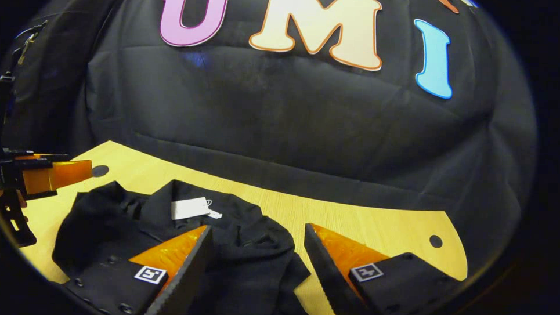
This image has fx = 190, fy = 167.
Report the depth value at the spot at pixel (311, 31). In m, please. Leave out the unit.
0.402

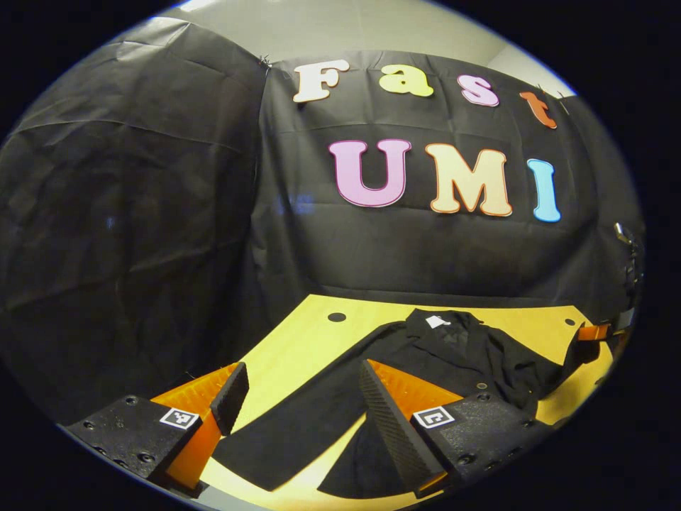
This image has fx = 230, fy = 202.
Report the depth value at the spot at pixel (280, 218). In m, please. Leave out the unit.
0.871

